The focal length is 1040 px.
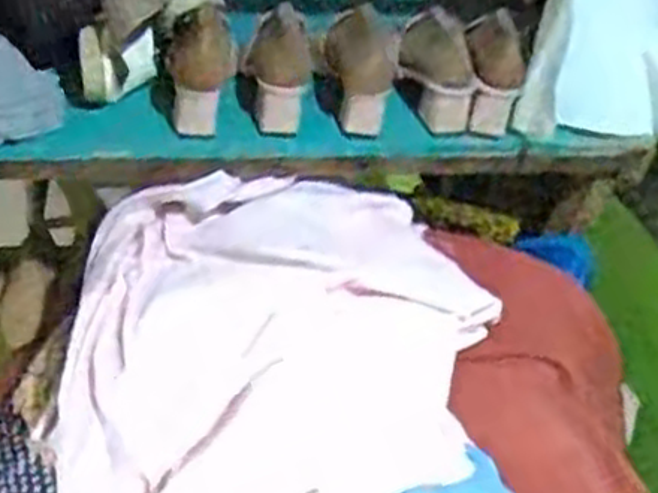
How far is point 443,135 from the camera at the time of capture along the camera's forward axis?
4.060ft

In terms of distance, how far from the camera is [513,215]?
4.472 ft

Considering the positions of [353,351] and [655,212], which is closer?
[353,351]

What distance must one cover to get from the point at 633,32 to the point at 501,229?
27.7cm

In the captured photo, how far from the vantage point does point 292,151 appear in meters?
1.224

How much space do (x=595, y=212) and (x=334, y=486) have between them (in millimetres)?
686

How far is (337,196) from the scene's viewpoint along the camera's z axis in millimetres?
1238

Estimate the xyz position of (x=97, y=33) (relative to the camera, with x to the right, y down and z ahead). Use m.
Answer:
(-0.262, -0.243, 1.160)

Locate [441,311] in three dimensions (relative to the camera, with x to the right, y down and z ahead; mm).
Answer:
(105, 62, 1027)

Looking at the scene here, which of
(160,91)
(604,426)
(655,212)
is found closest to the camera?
(604,426)

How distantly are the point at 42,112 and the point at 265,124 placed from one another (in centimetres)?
25.6

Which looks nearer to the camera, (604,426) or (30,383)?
(604,426)

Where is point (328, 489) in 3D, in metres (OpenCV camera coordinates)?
(-0.002, 0.200, 0.873)

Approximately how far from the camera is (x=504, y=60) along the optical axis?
48.66 inches

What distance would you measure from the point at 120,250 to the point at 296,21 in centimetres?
36.0

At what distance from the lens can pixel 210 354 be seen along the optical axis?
1068mm

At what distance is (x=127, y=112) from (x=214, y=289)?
0.238 metres

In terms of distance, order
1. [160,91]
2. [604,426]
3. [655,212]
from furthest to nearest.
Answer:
[655,212]
[160,91]
[604,426]

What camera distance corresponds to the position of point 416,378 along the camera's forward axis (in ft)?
3.061

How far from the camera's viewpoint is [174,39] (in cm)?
121.4

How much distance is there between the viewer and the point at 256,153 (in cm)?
121.5

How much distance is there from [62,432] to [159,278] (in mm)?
204

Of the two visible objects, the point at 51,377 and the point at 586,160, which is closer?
the point at 51,377
